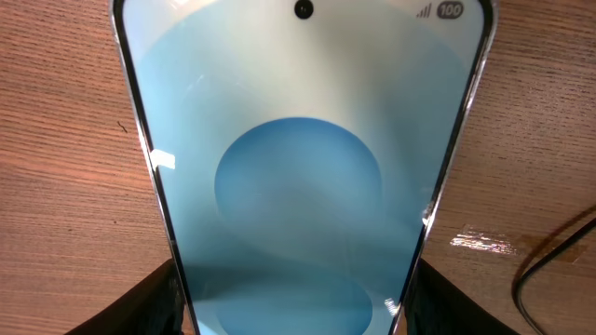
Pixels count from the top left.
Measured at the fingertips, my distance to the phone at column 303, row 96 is 0.059m.
